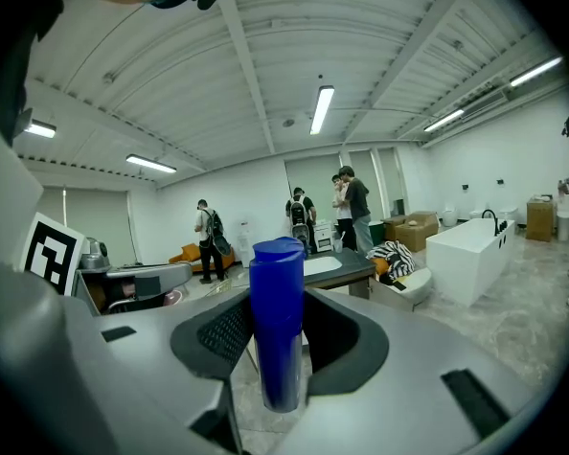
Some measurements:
Question: In this image, is the spot at (x=261, y=174) over 2 m away from the camera? True or false?
Answer: True.

Question: Looking at this photo, is the spot at (x=333, y=260) farther from the camera than the spot at (x=166, y=180)? True or false?
Answer: False.

Question: Camera distance of the spot at (x=178, y=170) in m? Reply in plain English.
Answer: 3.30 m.

Question: the depth at the spot at (x=404, y=239) in m? Reply in plain English.
Answer: Looks like 2.43 m.

